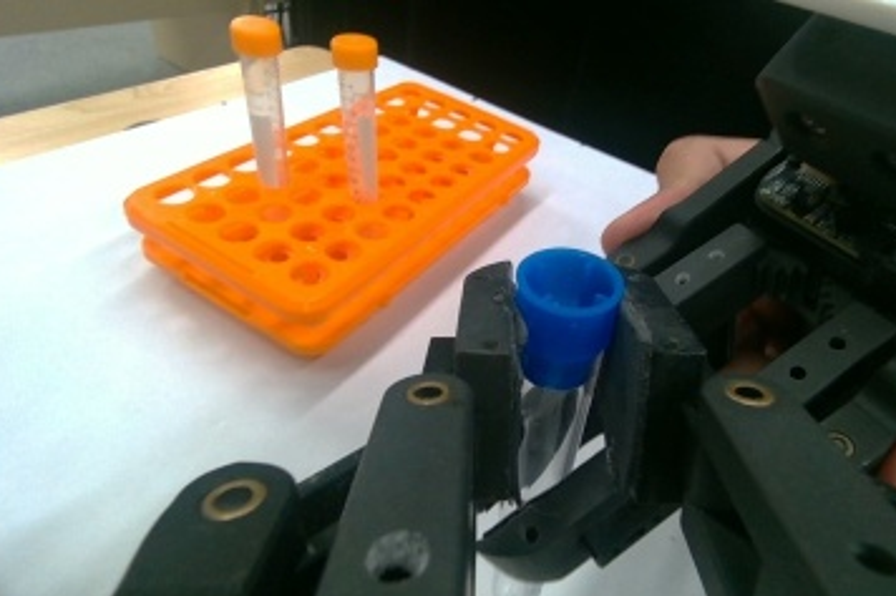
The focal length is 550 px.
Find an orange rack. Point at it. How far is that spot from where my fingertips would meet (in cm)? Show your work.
Where the fingertips would meet: pixel (546, 311), depth ~ 11.2 cm
Orange rack: pixel (300, 257), depth ~ 25.7 cm
Forward = object depth - fingertip depth = 25.7 - 11.2 = 14.5 cm
Right of the fingertips ~ -10.3 cm
Down from the fingertips ~ -2.3 cm
Total distance = sqrt(forward**2 + right**2 + down**2) = sqrt(14.5**2 + (-10.3)**2 + (-2.3)**2) = 17.9 cm
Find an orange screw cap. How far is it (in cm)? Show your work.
Location: (255, 31)
Edge pixels: (232, 36), (280, 36)
Apparent span = 280 - 232 = 48 px
Physical span ~ 2.0 cm
Depth = focal length * physical span / apparent span = 550 * 2.0 / 48 = 22.9 cm
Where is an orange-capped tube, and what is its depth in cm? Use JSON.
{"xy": [356, 49], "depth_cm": 24.6}
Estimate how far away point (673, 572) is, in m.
0.23
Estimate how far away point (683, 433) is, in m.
0.08
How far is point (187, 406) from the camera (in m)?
0.24
